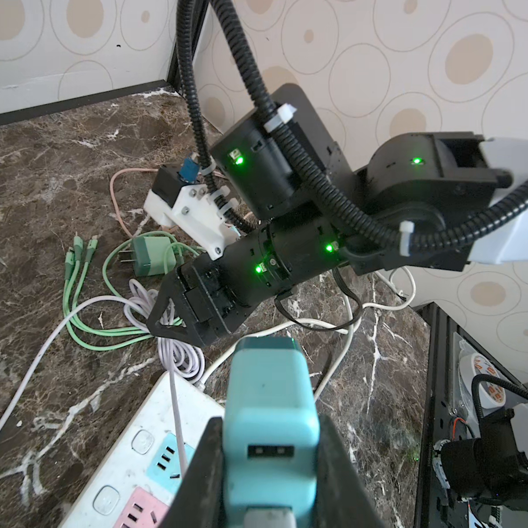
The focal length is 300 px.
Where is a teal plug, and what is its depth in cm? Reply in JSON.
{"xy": [270, 426], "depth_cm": 7.6}
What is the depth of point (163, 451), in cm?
25.8
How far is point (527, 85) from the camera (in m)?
0.417
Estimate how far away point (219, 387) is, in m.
0.340
